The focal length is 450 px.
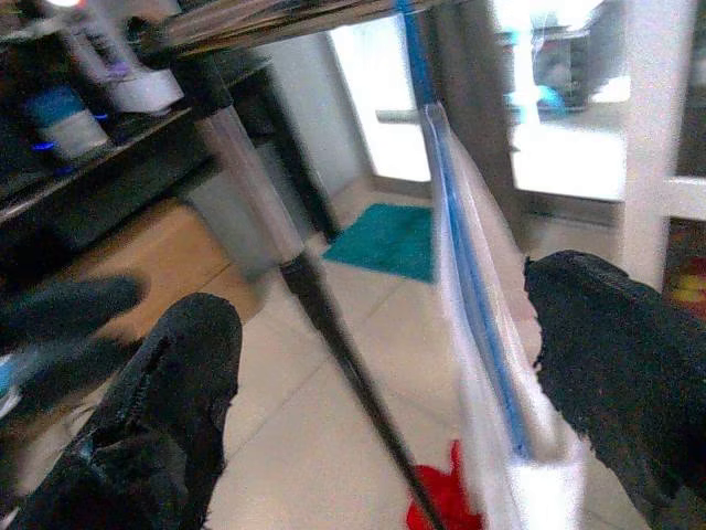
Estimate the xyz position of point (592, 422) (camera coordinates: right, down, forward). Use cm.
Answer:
(4.3, 3.0, 8.0)

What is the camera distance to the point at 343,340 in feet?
1.287

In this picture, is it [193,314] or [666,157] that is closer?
[193,314]

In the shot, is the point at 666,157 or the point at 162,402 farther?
the point at 666,157

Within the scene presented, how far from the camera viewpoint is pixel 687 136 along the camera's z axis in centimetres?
61.7

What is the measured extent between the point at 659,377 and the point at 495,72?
40.20 inches

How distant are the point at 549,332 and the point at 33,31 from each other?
1134 mm

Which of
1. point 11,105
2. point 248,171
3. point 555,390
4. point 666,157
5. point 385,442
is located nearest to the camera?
point 555,390

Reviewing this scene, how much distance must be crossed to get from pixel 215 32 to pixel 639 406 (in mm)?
206

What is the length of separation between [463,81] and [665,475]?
103.8 cm

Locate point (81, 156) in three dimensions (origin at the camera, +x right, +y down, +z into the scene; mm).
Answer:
(-635, -239, 1031)

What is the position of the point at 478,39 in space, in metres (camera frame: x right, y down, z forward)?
(0.262, -0.462, 0.934)

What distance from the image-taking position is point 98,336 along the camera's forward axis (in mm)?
209

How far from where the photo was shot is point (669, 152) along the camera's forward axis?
61.6 centimetres

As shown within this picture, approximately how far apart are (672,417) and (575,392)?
0.022m

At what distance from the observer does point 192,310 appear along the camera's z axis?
8.6 cm

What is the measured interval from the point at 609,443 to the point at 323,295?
0.292m

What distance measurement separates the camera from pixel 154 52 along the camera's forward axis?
0.238 meters

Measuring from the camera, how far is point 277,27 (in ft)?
0.559

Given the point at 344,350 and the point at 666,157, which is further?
the point at 666,157

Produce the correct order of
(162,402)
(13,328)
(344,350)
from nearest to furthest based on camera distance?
(162,402) → (13,328) → (344,350)

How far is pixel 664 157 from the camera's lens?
621mm

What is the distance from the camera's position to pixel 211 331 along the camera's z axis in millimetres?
86
